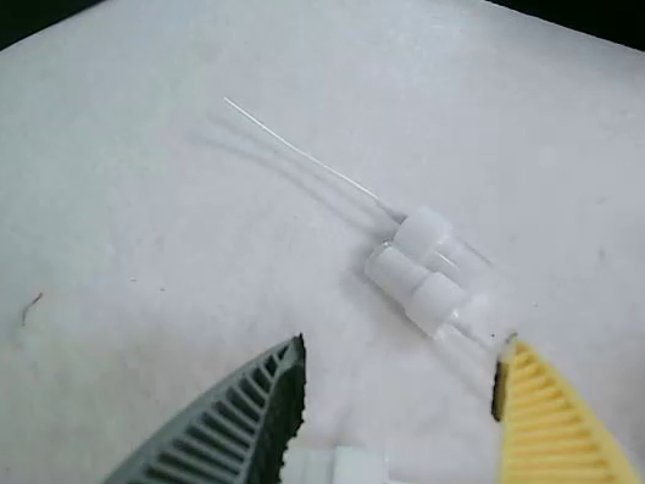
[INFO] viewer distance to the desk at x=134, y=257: 233 mm
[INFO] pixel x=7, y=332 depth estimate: 207 mm
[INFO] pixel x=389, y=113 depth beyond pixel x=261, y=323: 90 mm
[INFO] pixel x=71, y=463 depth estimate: 181 mm
